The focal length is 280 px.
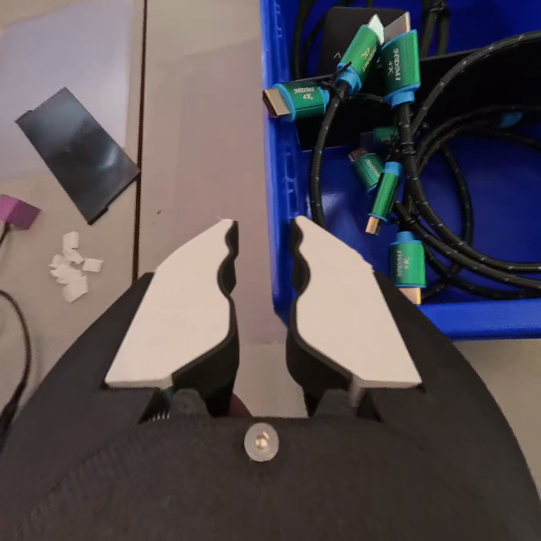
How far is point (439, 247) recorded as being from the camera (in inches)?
6.15

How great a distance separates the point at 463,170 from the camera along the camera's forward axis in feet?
0.683

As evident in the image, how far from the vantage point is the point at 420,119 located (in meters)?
0.152

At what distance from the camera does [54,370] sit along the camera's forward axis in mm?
66

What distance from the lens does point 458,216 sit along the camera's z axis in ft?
0.669

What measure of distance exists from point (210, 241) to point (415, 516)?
0.089 metres

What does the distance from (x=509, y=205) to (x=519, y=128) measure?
6.1 centimetres

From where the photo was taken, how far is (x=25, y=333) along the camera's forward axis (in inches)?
9.59

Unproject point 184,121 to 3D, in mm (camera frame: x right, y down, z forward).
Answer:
(-86, -151, 269)

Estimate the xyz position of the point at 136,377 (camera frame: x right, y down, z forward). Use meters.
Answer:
(-0.030, 0.023, 0.065)

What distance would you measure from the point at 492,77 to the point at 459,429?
20.3 centimetres

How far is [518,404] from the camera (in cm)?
17.9

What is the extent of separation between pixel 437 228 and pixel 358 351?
0.117m

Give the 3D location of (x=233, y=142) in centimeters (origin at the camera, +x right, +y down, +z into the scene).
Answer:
(-3.5, -12.2, 25.3)

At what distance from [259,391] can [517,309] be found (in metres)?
0.153

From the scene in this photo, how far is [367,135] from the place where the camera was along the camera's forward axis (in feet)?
0.665

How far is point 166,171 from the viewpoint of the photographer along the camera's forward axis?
258mm
